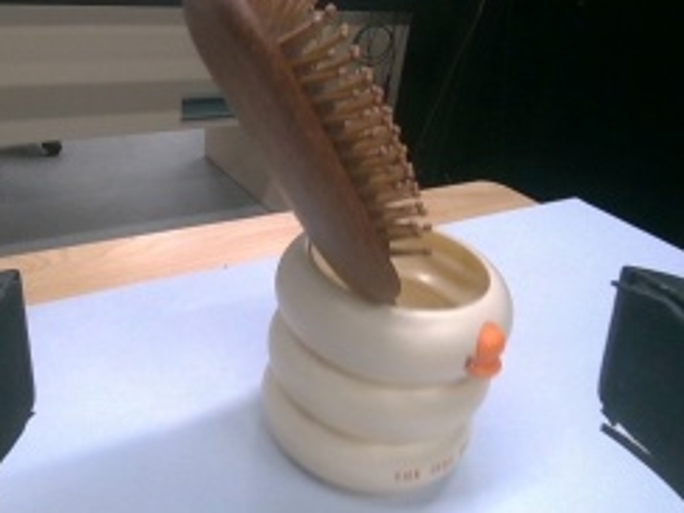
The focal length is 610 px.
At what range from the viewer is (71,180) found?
1841 mm

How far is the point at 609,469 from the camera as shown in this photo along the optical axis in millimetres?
327

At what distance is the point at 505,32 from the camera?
4.738 ft

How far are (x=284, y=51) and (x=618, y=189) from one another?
1.462 metres

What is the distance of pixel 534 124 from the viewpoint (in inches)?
63.38

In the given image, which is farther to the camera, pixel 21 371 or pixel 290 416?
pixel 290 416

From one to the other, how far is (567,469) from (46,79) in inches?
50.54

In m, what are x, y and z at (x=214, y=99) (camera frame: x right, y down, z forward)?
(-0.328, -0.400, 1.514)

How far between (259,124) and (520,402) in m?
0.246

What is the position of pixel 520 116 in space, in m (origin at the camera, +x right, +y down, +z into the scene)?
(0.434, -0.351, 1.598)

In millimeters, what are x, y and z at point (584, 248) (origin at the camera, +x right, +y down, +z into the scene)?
(204, -7, 559)

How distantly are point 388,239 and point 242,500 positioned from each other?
135mm

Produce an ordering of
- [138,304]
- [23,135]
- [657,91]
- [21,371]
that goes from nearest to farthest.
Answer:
1. [21,371]
2. [138,304]
3. [23,135]
4. [657,91]

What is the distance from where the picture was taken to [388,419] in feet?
0.823

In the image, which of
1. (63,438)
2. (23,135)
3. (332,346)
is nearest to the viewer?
(332,346)

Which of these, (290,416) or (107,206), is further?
(107,206)

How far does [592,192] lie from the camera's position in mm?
1531

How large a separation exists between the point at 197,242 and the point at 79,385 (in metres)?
0.195

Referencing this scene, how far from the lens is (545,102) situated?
63.29 inches

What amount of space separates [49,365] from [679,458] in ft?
0.976

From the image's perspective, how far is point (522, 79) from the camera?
5.070 feet

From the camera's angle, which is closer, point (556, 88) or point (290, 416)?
point (290, 416)

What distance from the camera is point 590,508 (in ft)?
0.986
